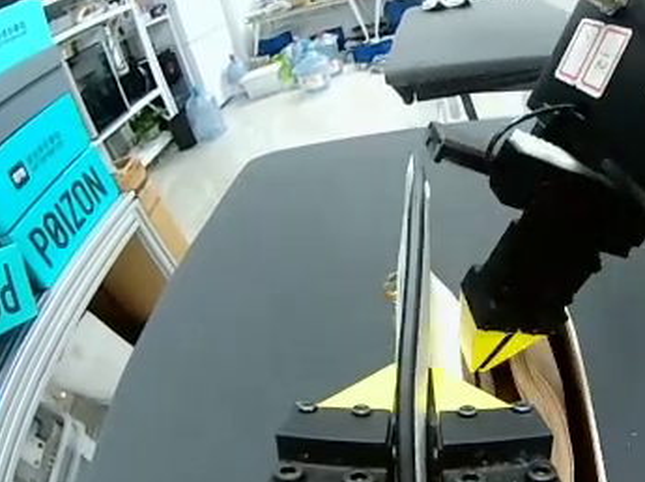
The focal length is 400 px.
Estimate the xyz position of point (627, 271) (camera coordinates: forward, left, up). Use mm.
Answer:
(323, -313, -35)

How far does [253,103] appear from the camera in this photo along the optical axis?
4373mm

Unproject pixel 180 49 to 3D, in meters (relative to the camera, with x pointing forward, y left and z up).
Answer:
(3.812, 1.668, 2.035)

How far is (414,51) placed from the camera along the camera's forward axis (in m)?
1.132

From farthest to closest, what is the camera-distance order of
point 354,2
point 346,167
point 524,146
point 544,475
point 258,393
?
1. point 354,2
2. point 346,167
3. point 258,393
4. point 524,146
5. point 544,475

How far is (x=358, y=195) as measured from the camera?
586 millimetres

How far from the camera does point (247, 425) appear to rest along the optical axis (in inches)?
13.82

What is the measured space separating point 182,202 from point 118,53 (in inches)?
72.92

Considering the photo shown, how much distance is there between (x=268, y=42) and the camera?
465.1 centimetres

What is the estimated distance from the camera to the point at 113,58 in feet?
10.463

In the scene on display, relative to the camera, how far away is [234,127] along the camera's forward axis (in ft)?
12.690

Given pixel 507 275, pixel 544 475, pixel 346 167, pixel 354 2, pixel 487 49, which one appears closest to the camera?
pixel 544 475

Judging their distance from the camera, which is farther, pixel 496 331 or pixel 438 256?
pixel 438 256

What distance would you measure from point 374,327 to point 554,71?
31.8 centimetres

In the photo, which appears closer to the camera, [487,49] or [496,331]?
[496,331]

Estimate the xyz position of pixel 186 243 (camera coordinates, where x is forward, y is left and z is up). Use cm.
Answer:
(129.2, 46.7, -1.1)

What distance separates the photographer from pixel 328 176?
2.151ft

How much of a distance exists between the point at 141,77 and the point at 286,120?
167.2 cm

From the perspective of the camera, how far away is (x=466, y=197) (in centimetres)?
50.3

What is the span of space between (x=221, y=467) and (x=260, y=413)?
0.069 m

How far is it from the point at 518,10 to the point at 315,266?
1626 mm

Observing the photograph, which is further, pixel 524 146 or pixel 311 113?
pixel 311 113

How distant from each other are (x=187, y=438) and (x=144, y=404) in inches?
3.43
